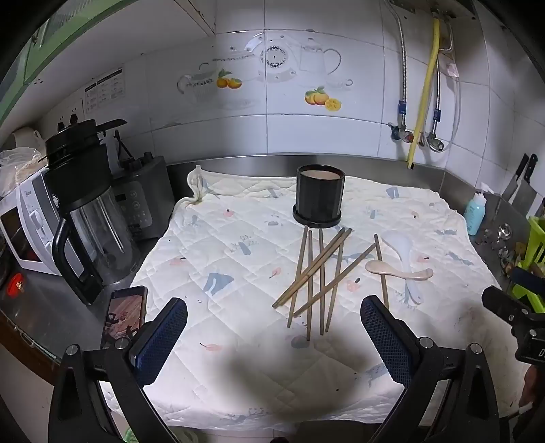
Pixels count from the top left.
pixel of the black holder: <319, 199>
